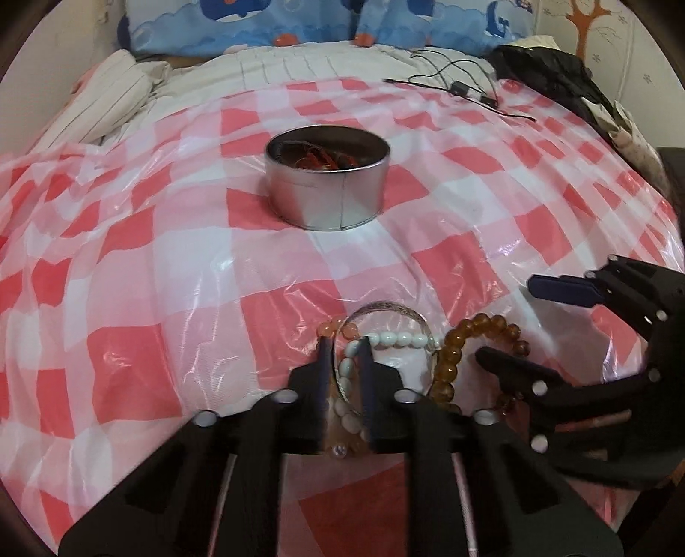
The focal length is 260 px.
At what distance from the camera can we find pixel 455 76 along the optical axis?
0.542 meters

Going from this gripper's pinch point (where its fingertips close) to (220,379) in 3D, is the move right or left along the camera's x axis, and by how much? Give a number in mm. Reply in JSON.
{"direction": "left", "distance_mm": 59}

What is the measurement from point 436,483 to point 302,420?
0.044 m

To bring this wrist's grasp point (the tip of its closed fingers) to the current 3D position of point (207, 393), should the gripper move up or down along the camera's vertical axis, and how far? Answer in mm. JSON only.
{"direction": "down", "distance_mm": 21}

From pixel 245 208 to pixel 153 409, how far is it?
150 mm

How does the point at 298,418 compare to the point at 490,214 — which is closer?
the point at 298,418

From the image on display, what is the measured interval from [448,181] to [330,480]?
0.234m

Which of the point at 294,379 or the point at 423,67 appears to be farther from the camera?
the point at 423,67

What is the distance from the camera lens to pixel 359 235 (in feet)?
0.616

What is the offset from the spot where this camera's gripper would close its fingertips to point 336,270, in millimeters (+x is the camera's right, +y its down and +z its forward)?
(-2, -40, 28)

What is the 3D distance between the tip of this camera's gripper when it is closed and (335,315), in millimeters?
18

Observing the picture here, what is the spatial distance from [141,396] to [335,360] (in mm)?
108

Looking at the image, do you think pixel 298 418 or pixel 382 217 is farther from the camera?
pixel 382 217

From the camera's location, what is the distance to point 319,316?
13.8 cm

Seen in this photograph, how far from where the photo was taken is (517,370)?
10.0 centimetres

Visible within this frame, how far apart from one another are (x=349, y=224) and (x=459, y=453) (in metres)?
0.163

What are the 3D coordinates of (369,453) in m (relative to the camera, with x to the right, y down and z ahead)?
(0.013, 0.078, 0.099)

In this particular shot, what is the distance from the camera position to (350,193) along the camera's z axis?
172 mm

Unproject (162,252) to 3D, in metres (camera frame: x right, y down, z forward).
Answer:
(-0.112, -0.017, 0.138)

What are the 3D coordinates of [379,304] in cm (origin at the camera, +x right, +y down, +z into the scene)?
(2.2, 1.4, 14.6)

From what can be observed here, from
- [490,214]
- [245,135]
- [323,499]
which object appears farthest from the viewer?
[245,135]

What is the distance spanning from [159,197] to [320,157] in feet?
0.489

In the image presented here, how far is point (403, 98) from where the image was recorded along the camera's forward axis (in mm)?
350

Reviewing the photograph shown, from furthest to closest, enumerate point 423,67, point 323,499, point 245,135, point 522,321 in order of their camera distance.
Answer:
point 423,67 → point 245,135 → point 522,321 → point 323,499

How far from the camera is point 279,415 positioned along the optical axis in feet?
0.235

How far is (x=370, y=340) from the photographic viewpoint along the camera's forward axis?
0.433 feet

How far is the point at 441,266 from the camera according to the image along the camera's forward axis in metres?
0.162
